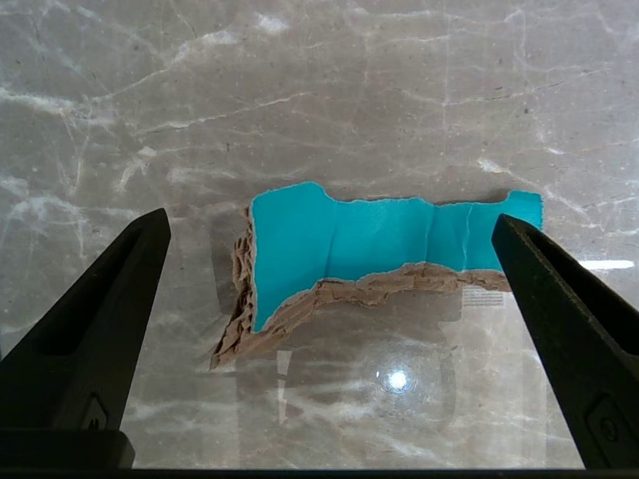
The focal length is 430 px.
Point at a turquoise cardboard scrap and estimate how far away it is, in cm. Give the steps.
Position in the image: (361, 235)
Endpoints: (232, 281), (542, 200)
Apparent size = √((542 - 232)² + (281 - 200)²) = 320 px
True size ≈ 10.5 cm
Distance = focal length × true size / apparent size = 430 × 10.5 / 320 = 14.1 cm
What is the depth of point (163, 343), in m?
0.148
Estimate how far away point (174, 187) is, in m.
0.146
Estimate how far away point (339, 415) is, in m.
0.147
